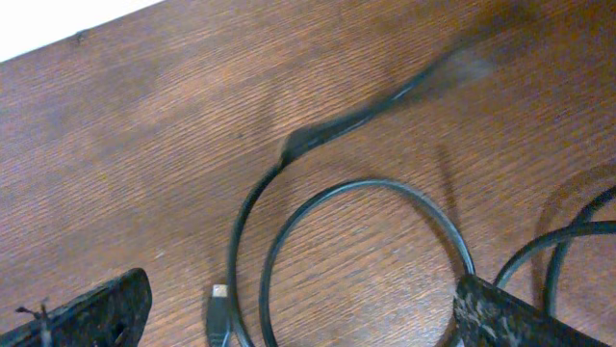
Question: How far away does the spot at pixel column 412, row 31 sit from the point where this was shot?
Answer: 236 millimeters

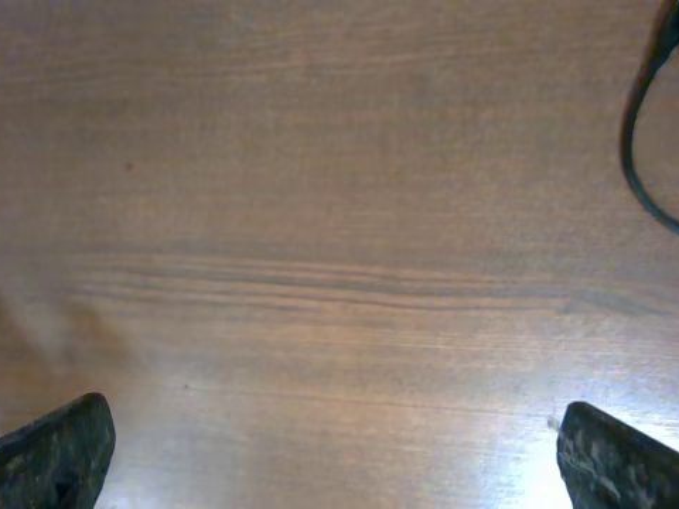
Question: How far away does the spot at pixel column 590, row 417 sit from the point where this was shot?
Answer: 85 millimeters

